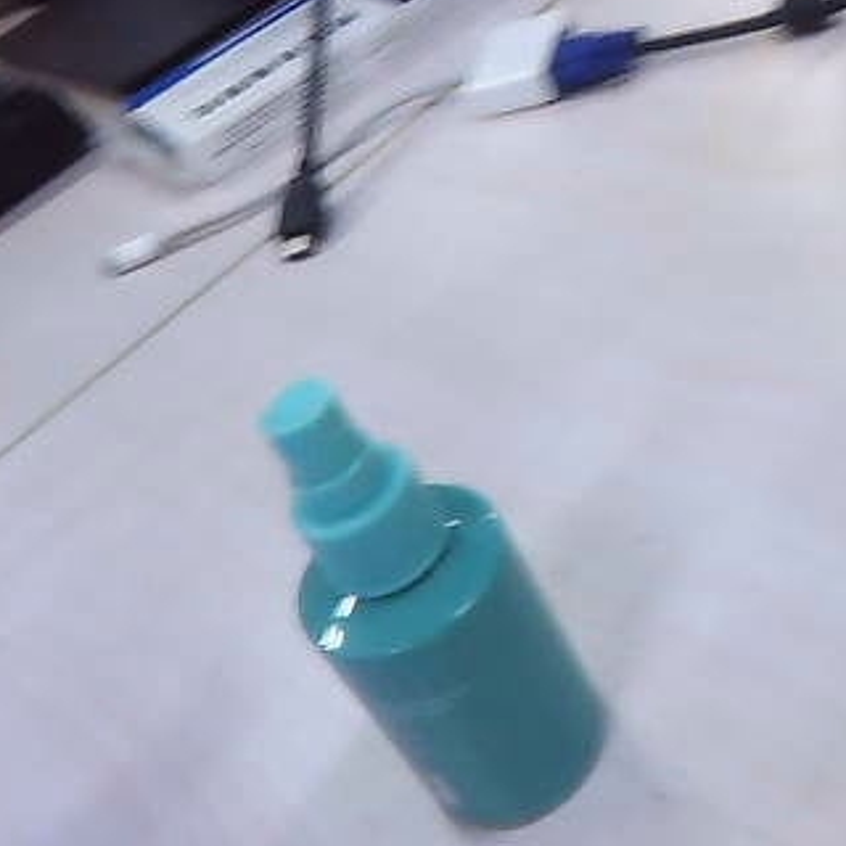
[request] need width of the sprayer at pixel 434,654
[reply] 4.4cm
